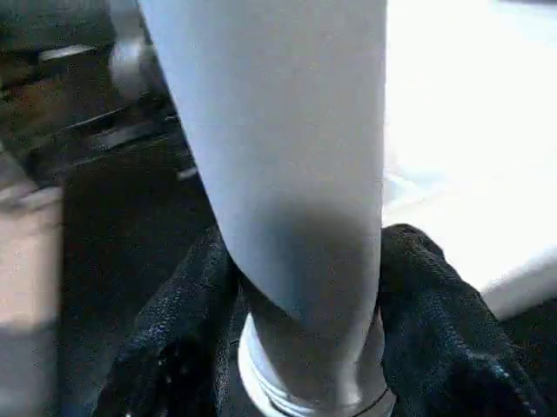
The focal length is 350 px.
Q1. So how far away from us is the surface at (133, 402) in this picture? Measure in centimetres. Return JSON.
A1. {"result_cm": 5.2}

